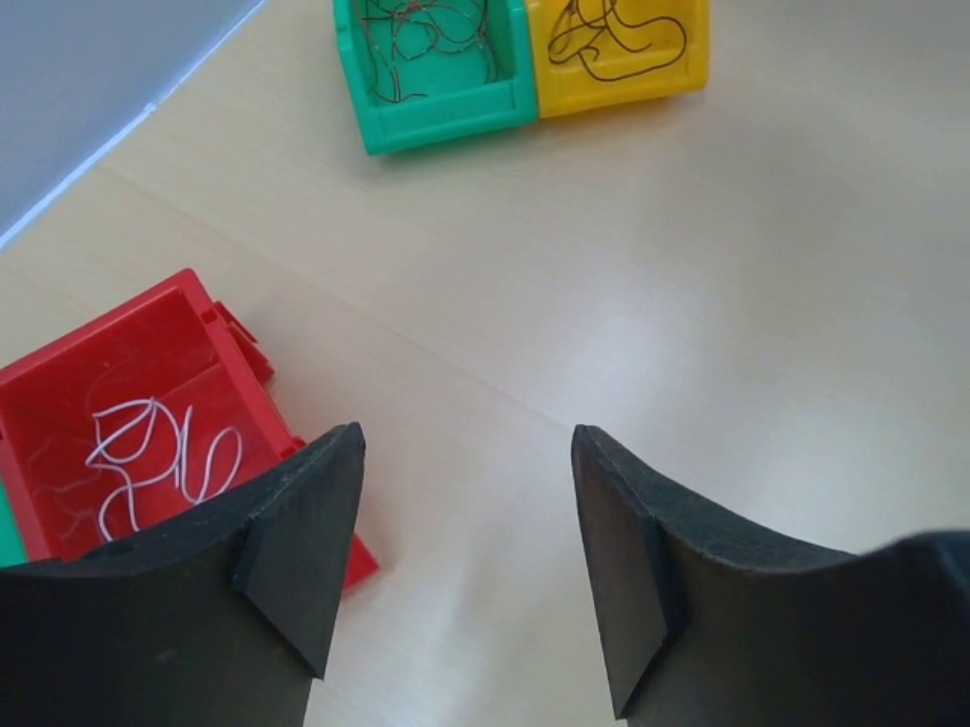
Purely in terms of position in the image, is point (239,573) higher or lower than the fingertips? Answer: Lower
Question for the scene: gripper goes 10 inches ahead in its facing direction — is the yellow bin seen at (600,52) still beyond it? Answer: Yep
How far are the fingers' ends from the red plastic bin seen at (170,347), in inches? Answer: 10.0 inches
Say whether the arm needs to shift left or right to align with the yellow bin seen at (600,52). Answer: Right
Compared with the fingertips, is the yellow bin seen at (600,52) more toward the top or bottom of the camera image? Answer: Top
